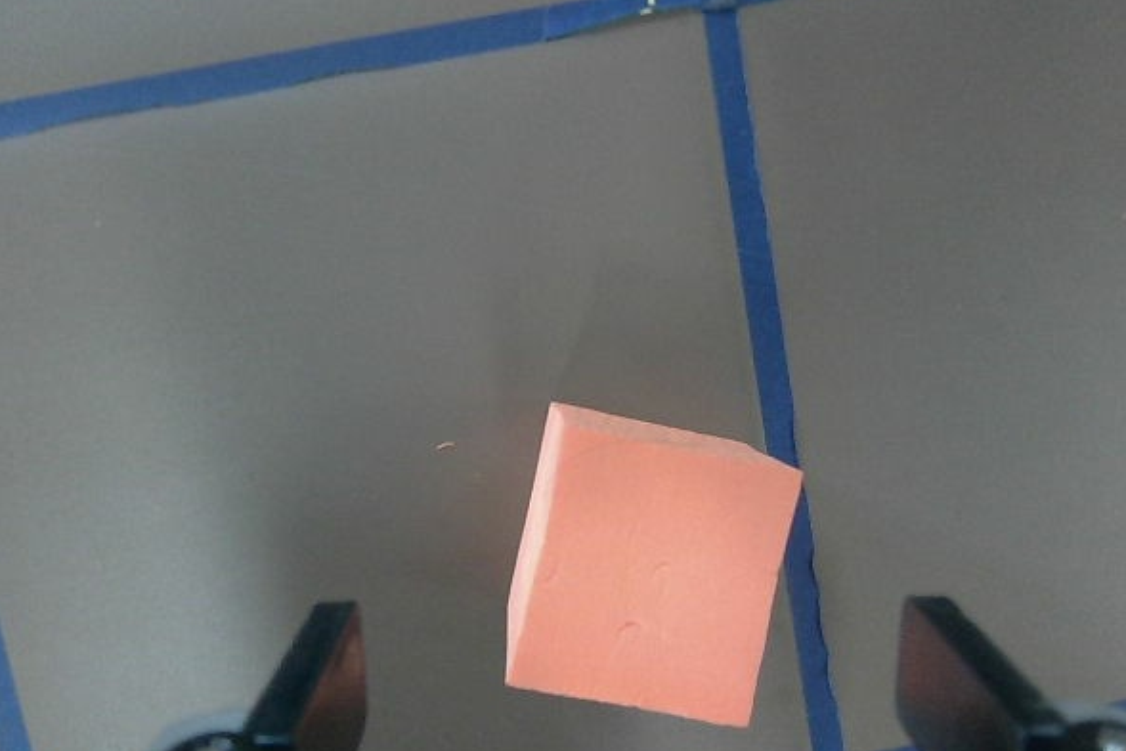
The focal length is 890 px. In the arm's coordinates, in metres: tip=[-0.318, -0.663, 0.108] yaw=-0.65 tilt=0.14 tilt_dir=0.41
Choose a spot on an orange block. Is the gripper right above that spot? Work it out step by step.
Orange block: pixel (656, 526)
Where the gripper would land: (602, 555)
Gap right in the picture ~ 0.013 m
Gap up in the picture ~ 0.006 m
Picture right, in the arm's axes = (cos(yaw), sin(yaw)) = (cos(-0.65), sin(-0.65)) = (0.796, -0.605)
Picture up, in the arm's axes = (-sin(yaw), cos(yaw)) = (0.605, 0.796)
Move = gap right * picture right + gap up * picture up = 0.013 * (0.796, -0.605) + 0.006 * (0.605, 0.796) = (0.014, -0.003) m
Goal = tip + move = (-0.318, -0.663) + (0.014, -0.003) = (-0.304, -0.666) m
Length of the move = sqrt(0.014**2 + (-0.003)**2) = 0.014 m
Lined up (within 0.02 m)? 0.014 < 0.02, so yes
